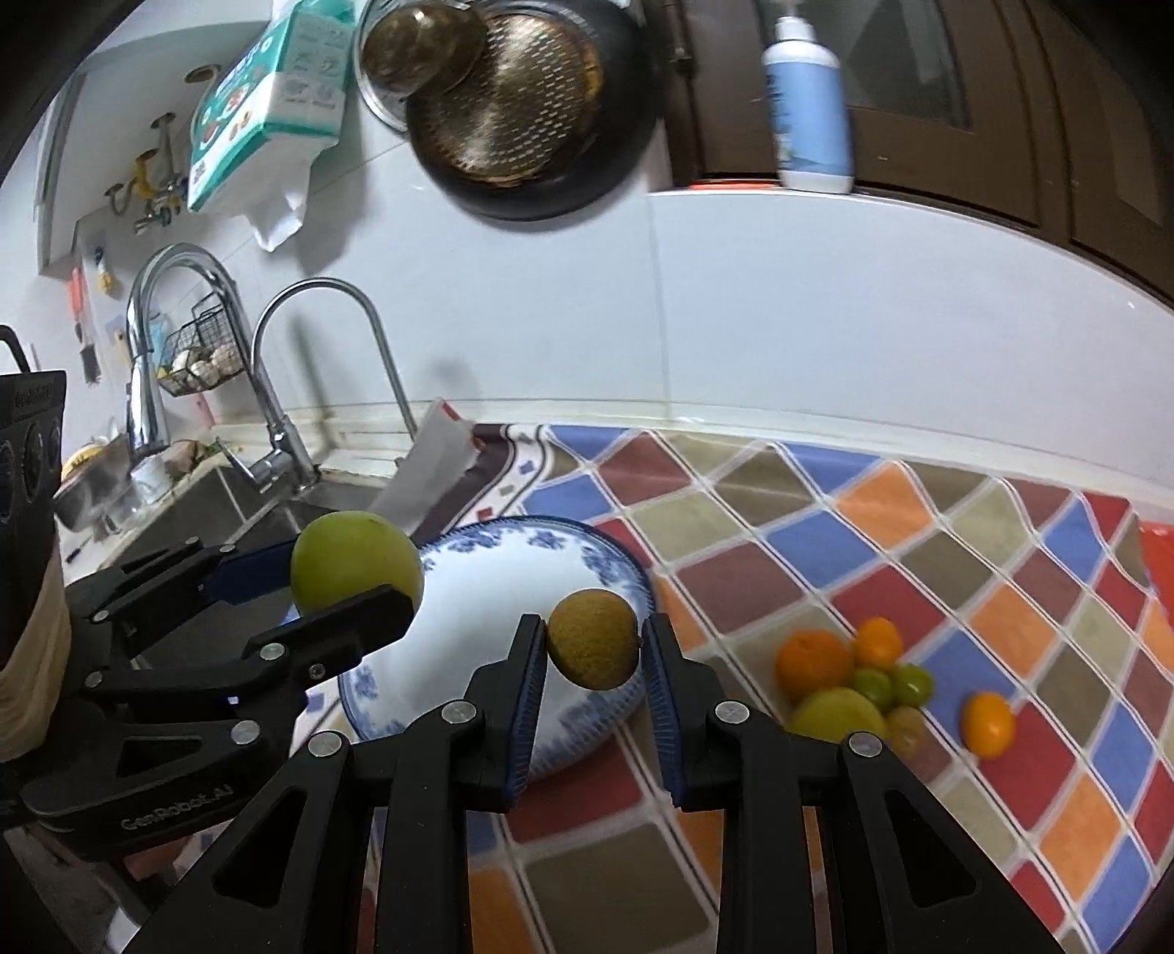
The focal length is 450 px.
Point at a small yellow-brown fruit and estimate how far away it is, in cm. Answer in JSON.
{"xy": [593, 643], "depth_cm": 11.1}
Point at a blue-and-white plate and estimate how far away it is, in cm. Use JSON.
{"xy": [495, 571], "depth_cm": 33.3}
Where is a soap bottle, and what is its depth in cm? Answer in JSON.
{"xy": [821, 150], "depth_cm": 22.4}
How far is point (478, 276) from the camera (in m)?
0.38
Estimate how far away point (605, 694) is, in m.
0.24
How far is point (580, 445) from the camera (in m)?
0.42
